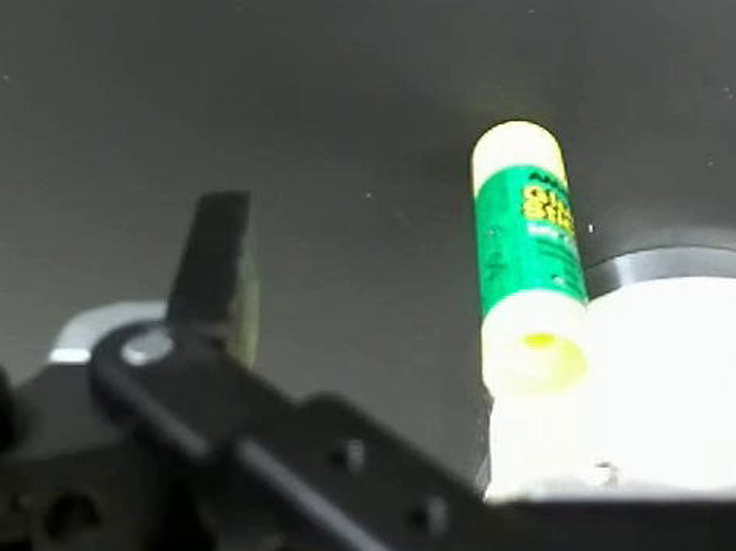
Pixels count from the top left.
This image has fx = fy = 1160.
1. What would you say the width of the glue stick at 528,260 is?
2.8 cm
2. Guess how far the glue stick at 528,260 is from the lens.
32.4 cm
